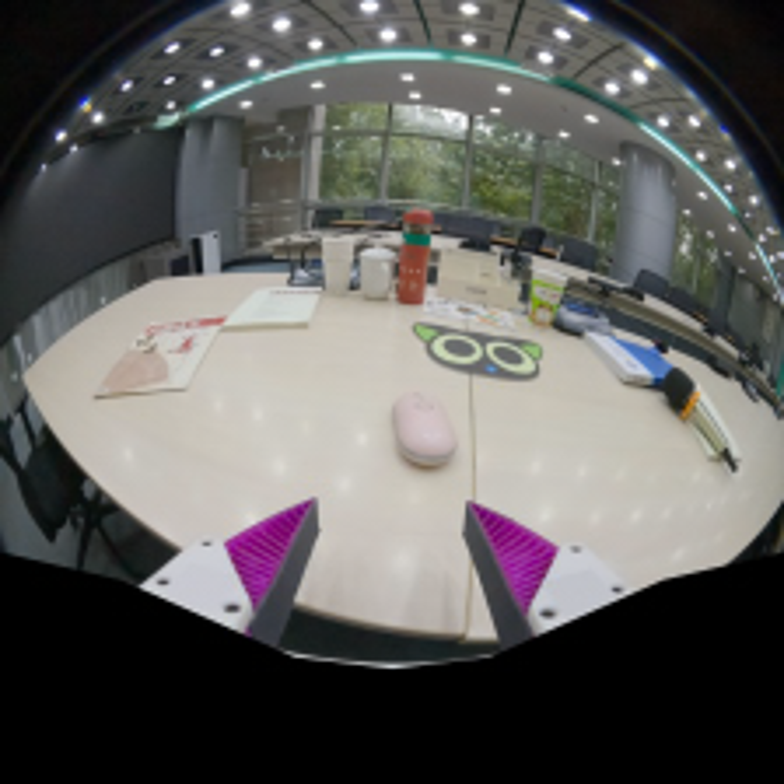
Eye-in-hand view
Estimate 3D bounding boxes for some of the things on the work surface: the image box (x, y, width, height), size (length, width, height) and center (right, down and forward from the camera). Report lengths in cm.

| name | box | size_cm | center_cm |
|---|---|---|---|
| pink computer mouse | [392, 392, 66, 74] | [8.5, 5.3, 2.9] | [2.9, 4.1, 30.6] |

